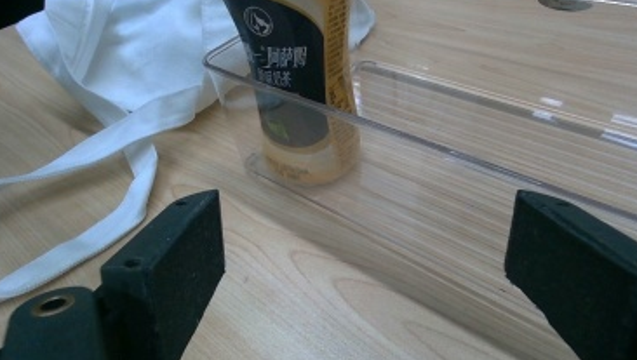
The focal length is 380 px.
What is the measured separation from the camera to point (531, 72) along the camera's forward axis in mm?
293

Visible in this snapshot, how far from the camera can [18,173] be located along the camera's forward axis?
0.28 meters

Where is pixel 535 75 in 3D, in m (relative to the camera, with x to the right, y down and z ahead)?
(0.169, -0.082, 0.289)

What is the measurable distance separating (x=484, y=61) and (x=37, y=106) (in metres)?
0.39

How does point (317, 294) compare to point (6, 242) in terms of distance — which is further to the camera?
point (6, 242)

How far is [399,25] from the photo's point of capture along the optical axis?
1.216ft

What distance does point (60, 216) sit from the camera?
24.3cm

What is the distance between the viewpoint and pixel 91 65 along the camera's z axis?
342mm

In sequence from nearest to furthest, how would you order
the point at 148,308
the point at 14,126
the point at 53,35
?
the point at 148,308
the point at 53,35
the point at 14,126

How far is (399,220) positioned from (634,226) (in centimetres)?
11.5

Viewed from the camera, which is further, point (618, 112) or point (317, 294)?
point (618, 112)

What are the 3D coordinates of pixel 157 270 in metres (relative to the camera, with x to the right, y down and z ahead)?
(-0.028, 0.016, 0.067)

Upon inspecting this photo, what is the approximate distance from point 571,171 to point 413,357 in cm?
15.0

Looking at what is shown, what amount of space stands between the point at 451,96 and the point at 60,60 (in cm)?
28.4

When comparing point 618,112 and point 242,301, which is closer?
point 242,301

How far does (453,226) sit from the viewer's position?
0.20 m

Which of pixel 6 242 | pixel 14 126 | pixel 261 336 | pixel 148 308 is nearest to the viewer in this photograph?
pixel 148 308

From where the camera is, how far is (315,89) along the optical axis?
18.8cm

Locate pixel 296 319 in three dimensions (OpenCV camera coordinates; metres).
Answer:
(-0.010, 0.065, 0.176)

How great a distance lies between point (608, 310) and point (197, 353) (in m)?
0.16

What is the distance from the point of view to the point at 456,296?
0.17m

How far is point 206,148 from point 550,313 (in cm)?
23.6

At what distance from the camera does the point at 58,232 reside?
9.20 inches
